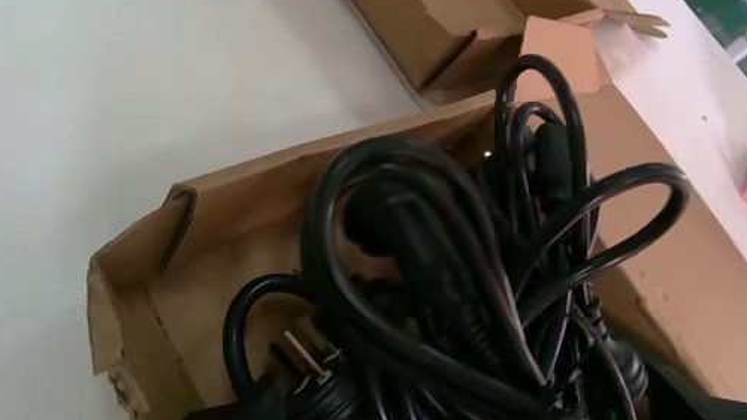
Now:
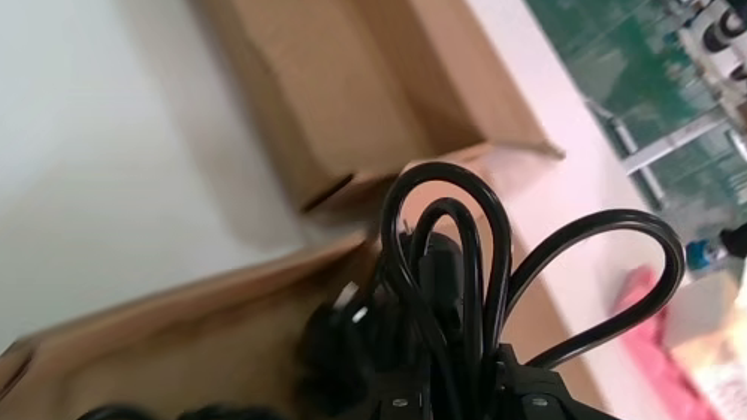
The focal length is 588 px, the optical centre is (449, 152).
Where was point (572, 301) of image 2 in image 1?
[704, 180]
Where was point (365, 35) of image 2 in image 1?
out of view
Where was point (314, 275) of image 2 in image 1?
[447, 149]
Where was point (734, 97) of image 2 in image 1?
out of view
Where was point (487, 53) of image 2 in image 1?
out of view
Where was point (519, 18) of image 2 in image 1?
out of view
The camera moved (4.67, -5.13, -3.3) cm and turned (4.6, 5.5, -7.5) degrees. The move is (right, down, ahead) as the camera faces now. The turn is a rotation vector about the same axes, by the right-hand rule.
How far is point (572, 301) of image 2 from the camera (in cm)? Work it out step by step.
Same point in image 1: (704, 180)
Lens distortion: small
With the camera's turn undone = (704, 180) rotated by (-4.6, -5.5, 7.5) degrees = (633, 254)
Disparity in x = 633 − 572 = 61 px
Pixels from centre = 633 − 449 = 184 px
Depth = (focal length × move right − pixels from centre × move ahead) / disparity = (588 × 4.67 − 184 × (-3.3)) / 61 = (2745.96 − (-607.2)) / 61 = 3353.16 / 61 = 55.0 cm
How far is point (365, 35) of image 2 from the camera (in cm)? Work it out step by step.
Same point in image 1: out of view, so can't triangulate
Depth ≈ 53.2 cm
